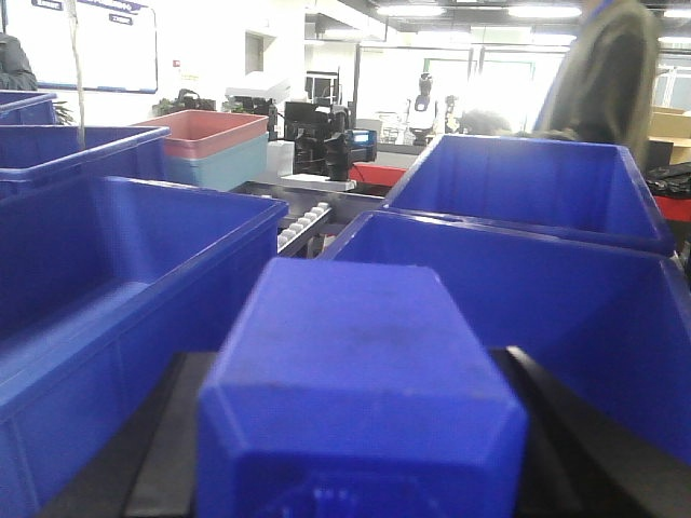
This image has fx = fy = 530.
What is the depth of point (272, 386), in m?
0.07
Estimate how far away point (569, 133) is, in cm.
117.6
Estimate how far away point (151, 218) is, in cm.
80.5
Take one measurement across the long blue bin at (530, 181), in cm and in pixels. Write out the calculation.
Physical size ≈ 35.8 cm
Edge pixels: (414, 163), (654, 202)
Apparent size = √((654 − 414)² + (202 − 163)²) = 243 px
